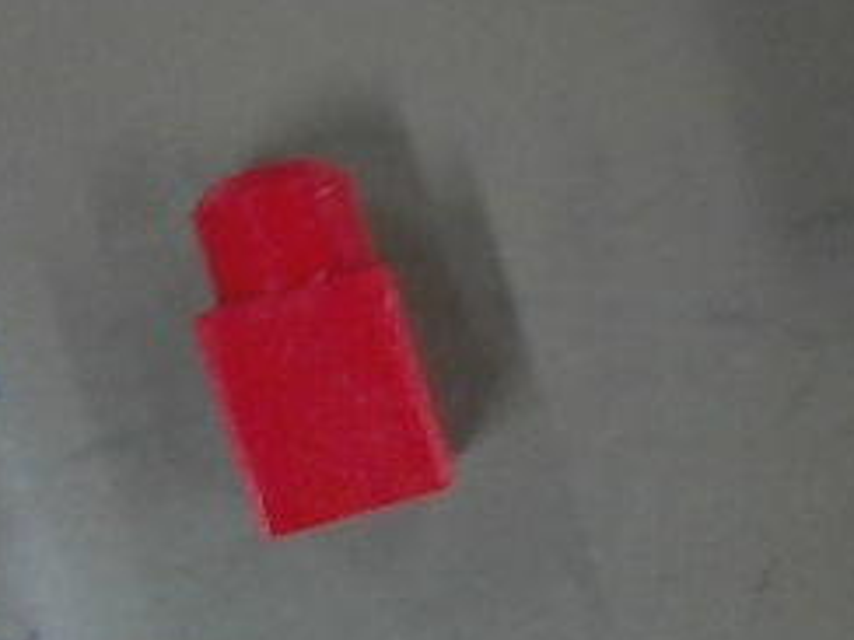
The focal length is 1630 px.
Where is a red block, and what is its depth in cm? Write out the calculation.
Location: (306, 333)
Endpoints: (253, 169), (359, 513)
Apparent size = √((359 - 253)² + (513 - 169)²) = 360 px
True size ≈ 5.8 cm
Depth = focal length · true size / apparent size = 1630 · 5.8 / 360 = 26.3 cm
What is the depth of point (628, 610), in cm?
29.2
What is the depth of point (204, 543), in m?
0.28
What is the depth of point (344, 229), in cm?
26.1
